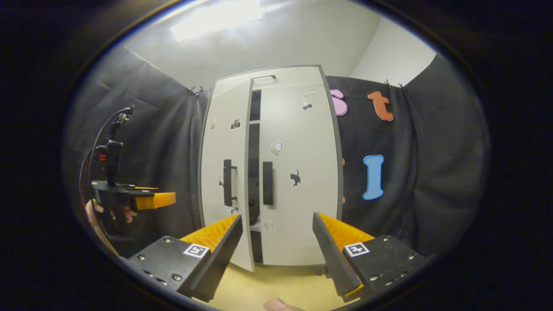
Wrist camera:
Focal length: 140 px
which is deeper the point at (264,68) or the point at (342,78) point at (342,78)
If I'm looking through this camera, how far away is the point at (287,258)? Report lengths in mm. 393
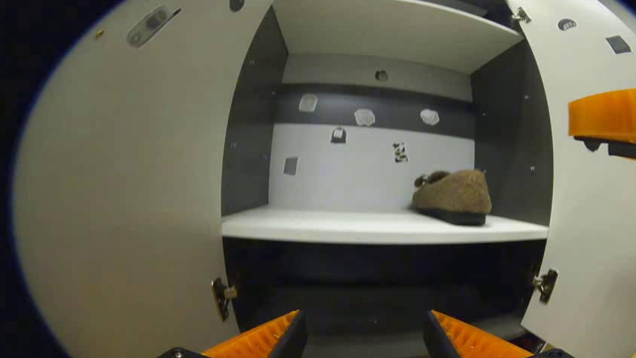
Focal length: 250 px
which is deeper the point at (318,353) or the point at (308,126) point at (308,126)
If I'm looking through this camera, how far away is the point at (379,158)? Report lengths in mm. 512
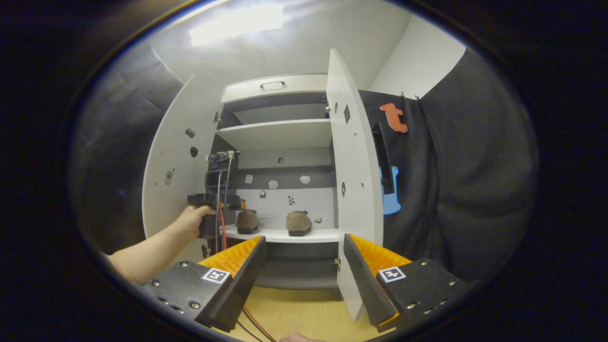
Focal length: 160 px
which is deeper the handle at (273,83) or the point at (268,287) handle at (273,83)
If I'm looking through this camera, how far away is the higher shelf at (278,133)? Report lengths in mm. 616
